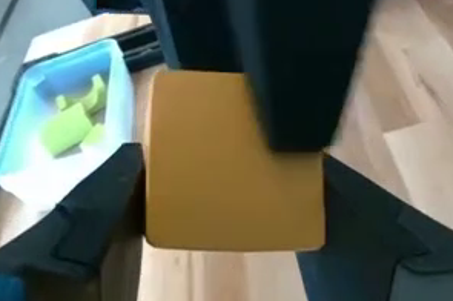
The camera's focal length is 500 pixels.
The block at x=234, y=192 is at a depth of 9 centimeters.
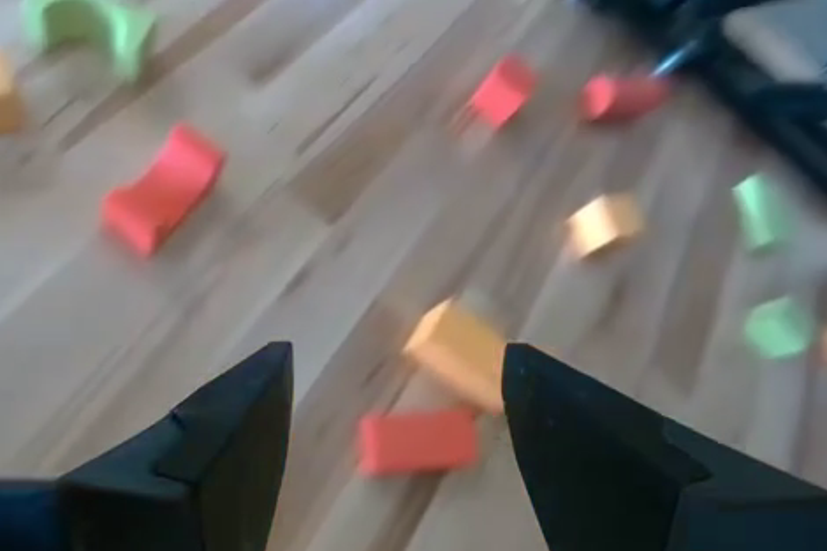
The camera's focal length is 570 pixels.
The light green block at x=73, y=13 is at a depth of 31 centimeters.
